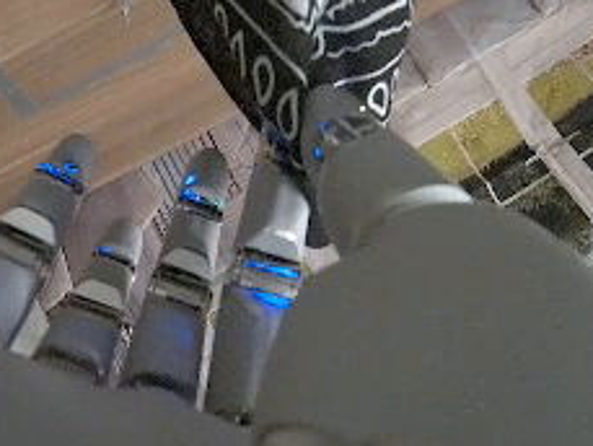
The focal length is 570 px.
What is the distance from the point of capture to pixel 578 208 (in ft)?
2.665

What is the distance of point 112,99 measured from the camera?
0.642 meters

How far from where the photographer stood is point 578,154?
83.7 cm

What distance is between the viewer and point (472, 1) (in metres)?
0.904

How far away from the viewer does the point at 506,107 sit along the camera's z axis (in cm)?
86.9

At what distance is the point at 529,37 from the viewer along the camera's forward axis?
89.0cm

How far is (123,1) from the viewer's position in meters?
0.506

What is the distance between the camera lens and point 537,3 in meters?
0.900

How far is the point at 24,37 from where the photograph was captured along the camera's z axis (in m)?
0.483
